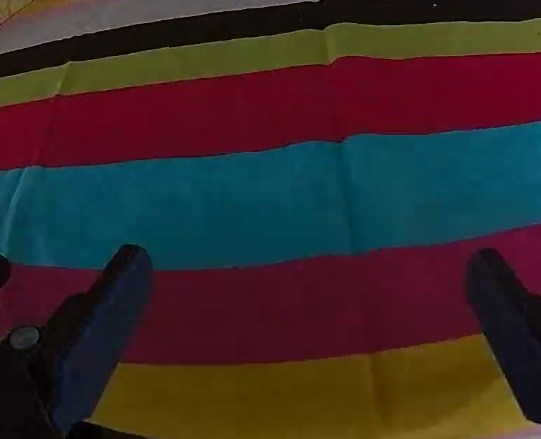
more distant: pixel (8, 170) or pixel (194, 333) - Pixel (8, 170).
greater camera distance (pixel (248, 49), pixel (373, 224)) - Pixel (248, 49).
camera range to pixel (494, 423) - 12.5 cm.
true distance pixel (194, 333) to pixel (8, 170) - 16.3 cm.
